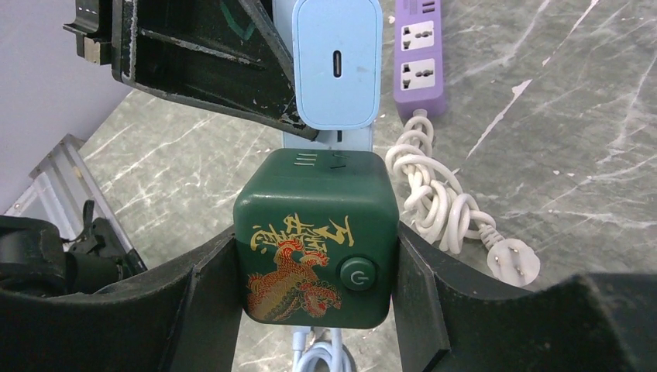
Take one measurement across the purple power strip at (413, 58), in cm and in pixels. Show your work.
True span ≈ 4.8 cm
Edge pixels: (394, 60), (441, 57)
Apparent span = √((441 − 394)² + (60 − 57)²) = 47 px
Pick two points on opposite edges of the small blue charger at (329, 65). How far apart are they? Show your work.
True span ≈ 2.8 cm
Edge pixels: (294, 65), (380, 65)
Apparent span = 380 − 294 = 86 px
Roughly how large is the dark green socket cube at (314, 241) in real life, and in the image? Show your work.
True span ≈ 6.8 cm
Edge pixels: (311, 325), (318, 150)
Apparent span = √((318 − 311)² + (325 − 150)²) = 175 px
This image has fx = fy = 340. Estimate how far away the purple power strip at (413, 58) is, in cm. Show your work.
Depth = focal length × true span / apparent span = 340 × 4.8 / 47 = 34.7 cm
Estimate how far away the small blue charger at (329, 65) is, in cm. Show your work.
Depth = focal length × true span / apparent span = 340 × 2.8 / 86 = 11.1 cm
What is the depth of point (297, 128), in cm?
15.0
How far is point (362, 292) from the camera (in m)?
0.116
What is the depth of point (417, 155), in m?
0.302
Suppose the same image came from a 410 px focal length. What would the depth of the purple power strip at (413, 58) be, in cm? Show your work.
Depth = focal length × true span / apparent span = 410 × 4.8 / 47 = 41.9 cm
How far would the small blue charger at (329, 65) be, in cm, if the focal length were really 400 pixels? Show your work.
Depth = focal length × true span / apparent span = 400 × 2.8 / 86 = 13.0 cm
